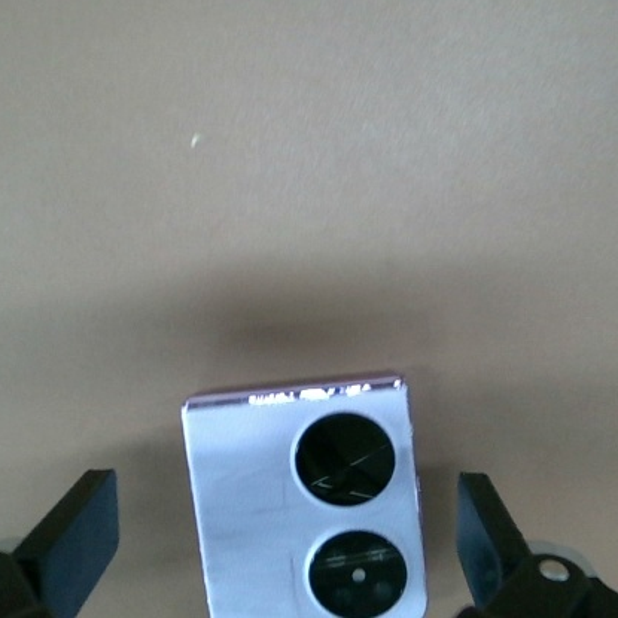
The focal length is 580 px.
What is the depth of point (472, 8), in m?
0.188
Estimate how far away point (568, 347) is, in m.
0.197
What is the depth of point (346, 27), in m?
0.189
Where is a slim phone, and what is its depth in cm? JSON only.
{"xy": [306, 490], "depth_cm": 18.6}
